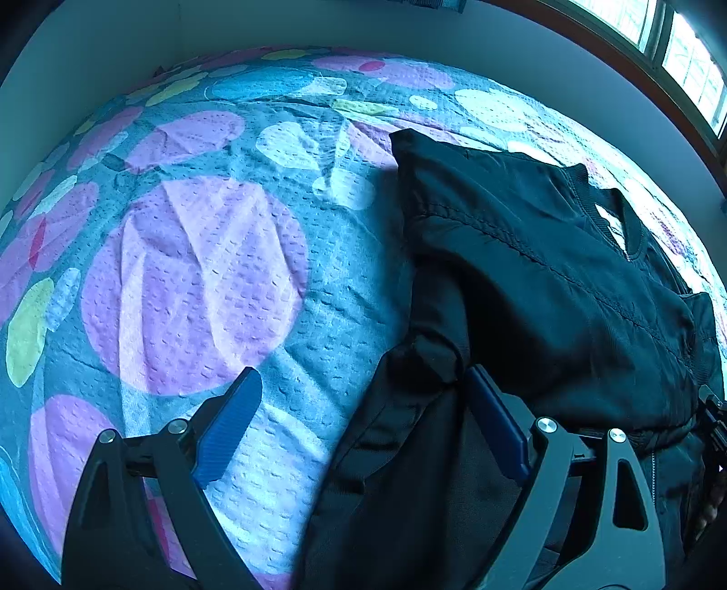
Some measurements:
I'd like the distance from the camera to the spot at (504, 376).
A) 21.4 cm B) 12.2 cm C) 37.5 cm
B
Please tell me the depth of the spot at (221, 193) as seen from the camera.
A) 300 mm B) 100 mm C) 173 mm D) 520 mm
C
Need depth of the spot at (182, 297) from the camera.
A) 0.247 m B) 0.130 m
B
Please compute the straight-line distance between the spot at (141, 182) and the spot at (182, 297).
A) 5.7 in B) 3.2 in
A
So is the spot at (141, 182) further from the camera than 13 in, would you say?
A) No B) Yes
A
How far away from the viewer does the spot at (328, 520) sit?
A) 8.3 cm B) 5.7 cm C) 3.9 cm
A
